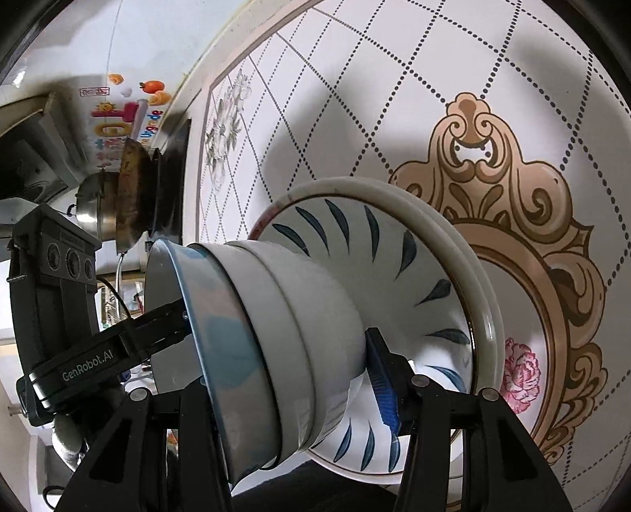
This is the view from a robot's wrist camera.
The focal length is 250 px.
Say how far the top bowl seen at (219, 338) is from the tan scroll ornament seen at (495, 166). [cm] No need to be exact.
About 15 cm.

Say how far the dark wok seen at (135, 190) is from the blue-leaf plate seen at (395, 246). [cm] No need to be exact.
About 54 cm.

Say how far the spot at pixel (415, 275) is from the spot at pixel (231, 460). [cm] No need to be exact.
About 10 cm.

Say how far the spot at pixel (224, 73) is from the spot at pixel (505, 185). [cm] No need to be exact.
About 46 cm.

